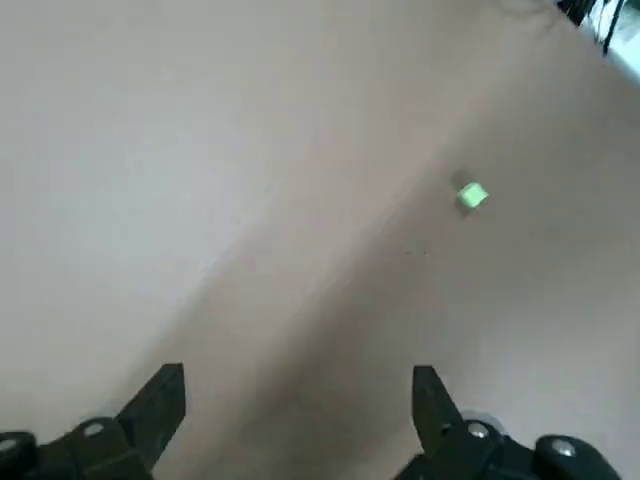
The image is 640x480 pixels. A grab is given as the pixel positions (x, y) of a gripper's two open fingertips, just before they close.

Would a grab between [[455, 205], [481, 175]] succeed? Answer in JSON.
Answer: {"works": true}

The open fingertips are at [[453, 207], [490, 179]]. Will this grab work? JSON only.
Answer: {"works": true}

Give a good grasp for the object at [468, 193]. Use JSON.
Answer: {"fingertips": [[458, 180], [484, 207]]}

